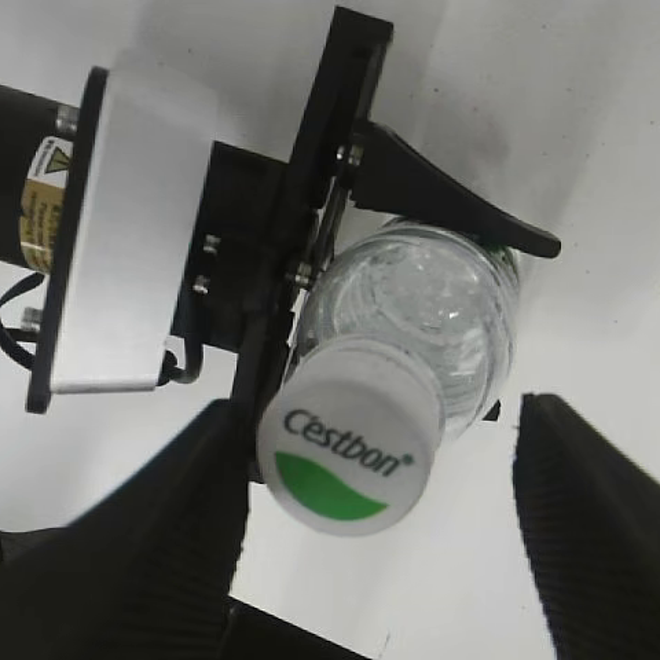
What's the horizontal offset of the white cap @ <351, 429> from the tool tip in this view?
0.5 centimeters left

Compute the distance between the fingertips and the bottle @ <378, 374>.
1.6 centimeters

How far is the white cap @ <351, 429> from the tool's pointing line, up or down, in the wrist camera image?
0.9 centimeters up

